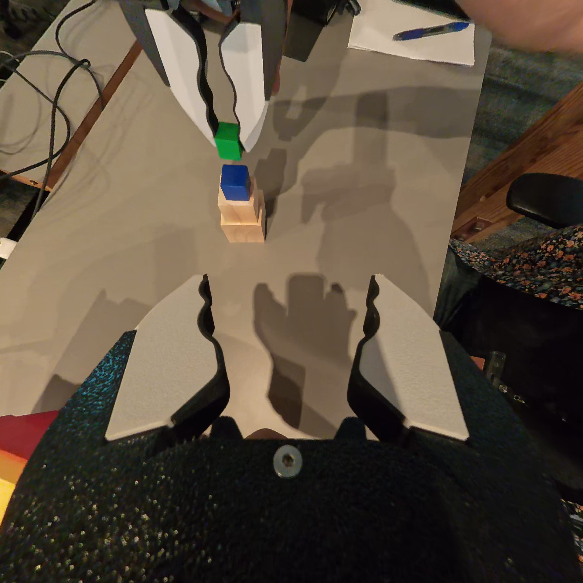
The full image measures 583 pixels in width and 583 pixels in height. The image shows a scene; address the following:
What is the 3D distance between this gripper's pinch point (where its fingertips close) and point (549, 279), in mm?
365

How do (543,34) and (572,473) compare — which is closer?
(543,34)

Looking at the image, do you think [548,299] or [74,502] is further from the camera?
[548,299]

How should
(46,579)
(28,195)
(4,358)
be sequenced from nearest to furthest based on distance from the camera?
(46,579)
(4,358)
(28,195)

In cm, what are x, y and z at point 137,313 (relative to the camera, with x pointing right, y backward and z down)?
(-20.4, -32.4, 3.0)

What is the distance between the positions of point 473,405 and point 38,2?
107.43 inches

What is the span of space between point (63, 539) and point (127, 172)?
45.1cm

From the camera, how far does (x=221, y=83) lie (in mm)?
412

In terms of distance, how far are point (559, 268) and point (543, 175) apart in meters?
0.19

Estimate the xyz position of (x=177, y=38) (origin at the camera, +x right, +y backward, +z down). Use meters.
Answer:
(-0.070, -0.151, -0.156)

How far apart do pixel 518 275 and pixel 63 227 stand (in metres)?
0.66

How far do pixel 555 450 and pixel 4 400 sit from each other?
64.2cm

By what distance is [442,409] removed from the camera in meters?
0.06

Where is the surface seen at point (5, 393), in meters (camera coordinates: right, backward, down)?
(-0.349, -0.299, 0.124)

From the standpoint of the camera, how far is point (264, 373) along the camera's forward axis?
0.31 metres

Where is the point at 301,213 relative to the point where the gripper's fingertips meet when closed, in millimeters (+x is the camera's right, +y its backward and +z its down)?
(16, -218, -105)

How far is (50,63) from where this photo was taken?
41.5cm

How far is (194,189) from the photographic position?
0.37m

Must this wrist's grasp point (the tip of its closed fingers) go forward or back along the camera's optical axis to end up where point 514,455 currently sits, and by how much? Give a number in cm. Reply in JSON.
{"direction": "back", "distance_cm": 9.0}

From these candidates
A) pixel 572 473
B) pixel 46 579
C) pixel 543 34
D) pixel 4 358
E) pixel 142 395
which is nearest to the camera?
pixel 46 579

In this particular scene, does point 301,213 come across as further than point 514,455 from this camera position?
Yes

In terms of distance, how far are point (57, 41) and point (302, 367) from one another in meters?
0.66

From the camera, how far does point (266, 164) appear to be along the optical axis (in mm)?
379

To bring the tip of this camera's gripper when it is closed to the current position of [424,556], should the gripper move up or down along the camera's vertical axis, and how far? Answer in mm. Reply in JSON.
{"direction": "down", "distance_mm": 51}

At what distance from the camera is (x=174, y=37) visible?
5.93 inches

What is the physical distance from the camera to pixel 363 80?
0.42 metres

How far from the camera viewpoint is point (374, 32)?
439 mm
